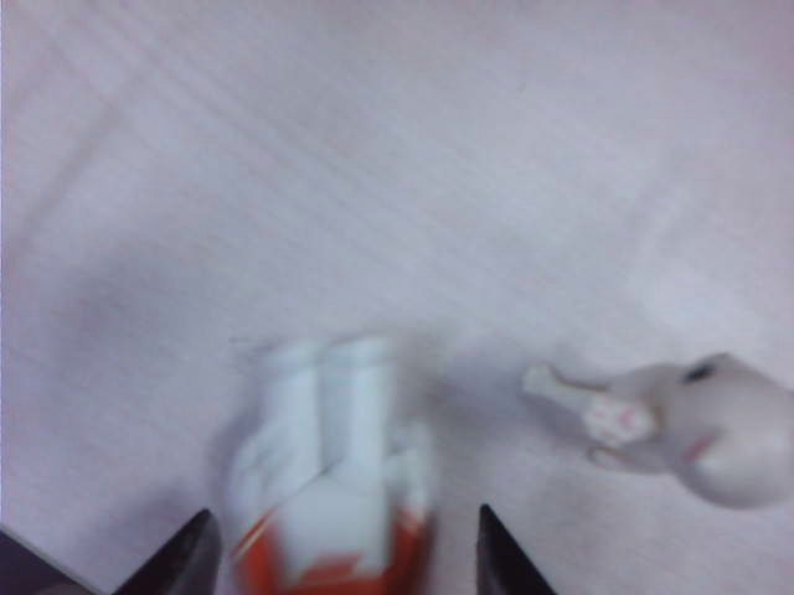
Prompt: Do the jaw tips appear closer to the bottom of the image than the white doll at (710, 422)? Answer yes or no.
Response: yes

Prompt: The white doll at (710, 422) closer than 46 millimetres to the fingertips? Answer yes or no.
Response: no

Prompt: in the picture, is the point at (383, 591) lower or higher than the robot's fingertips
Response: lower

